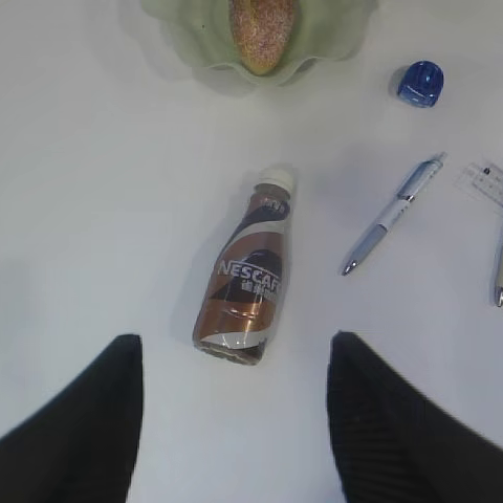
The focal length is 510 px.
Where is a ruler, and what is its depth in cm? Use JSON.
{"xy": [487, 178], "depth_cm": 47.0}
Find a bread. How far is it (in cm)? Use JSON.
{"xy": [261, 23], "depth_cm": 45.9}
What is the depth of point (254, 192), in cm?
44.7
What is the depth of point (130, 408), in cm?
10.5
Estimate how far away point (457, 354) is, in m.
0.431
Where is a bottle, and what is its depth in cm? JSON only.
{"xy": [236, 320], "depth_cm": 38.4}
